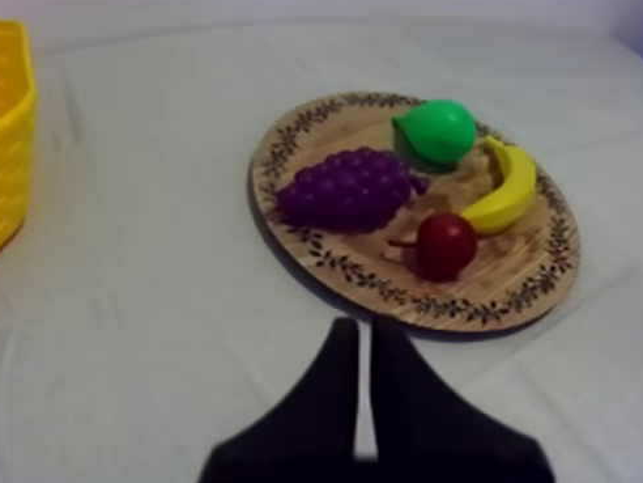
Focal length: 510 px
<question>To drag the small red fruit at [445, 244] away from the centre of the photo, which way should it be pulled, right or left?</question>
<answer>Right.</answer>
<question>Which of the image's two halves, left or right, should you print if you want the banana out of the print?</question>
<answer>Left.</answer>
